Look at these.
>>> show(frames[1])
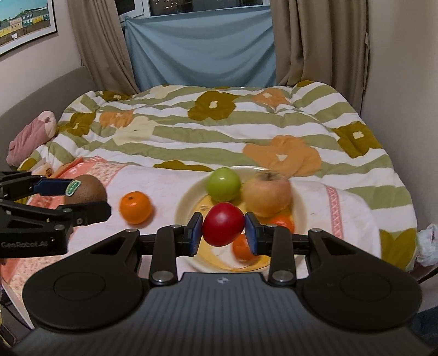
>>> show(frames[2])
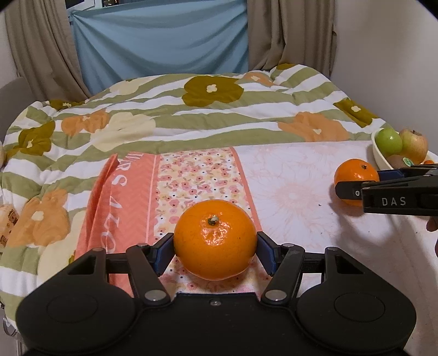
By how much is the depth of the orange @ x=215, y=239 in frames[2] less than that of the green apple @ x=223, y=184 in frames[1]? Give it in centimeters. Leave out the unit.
19.1
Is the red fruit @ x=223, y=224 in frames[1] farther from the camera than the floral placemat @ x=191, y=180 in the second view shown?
no
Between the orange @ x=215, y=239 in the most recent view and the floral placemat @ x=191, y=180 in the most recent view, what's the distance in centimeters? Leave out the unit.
13.5
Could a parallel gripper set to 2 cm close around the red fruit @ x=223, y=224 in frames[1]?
no
